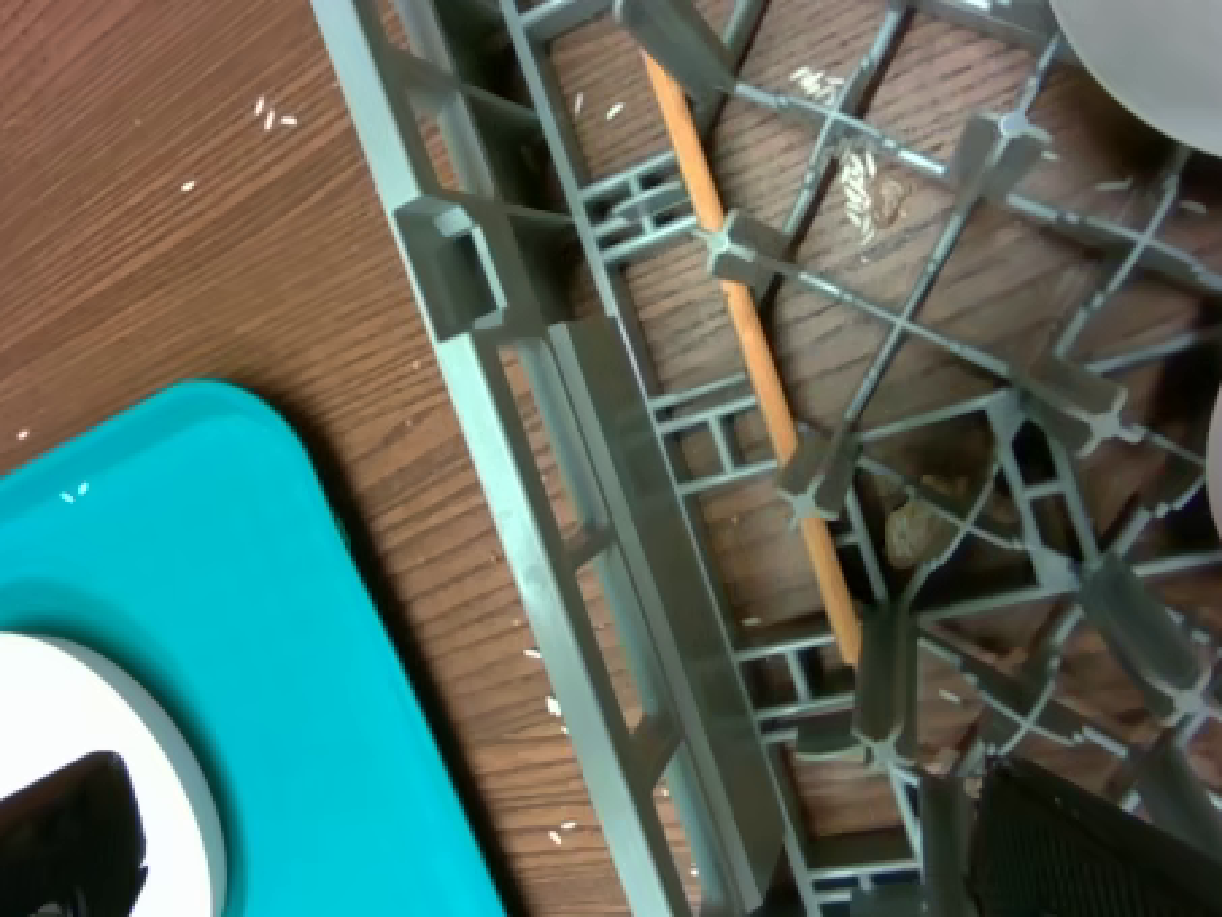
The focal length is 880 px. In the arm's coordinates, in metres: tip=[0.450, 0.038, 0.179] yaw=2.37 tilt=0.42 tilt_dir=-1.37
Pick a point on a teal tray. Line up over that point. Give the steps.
Teal tray: at (149, 548)
Where the gripper would land: (768, 487)
Offset right in the image ≈ -0.249 m
Offset up in the image ≈ -0.045 m
Image right, in the arm's axes = (cos(yaw), sin(yaw)) = (cos(2.37), sin(2.37)) = (-0.717, 0.697)
Image up, in the arm's axes = (-sin(yaw), cos(yaw)) = (-0.697, -0.717)
Move = offset right × image right + offset up × image up = -0.249 × (-0.717, 0.697) + (-0.045) × (-0.697, -0.717) = (0.210, -0.141) m
New position = tip + move = (0.450, 0.038) + (0.210, -0.141) = (0.660, -0.103) m
Length of the move = √(0.210² + (-0.141)²) = 0.253 m
Already lined up (within 0.02 m)? 0.253 ≥ 0.02, so no
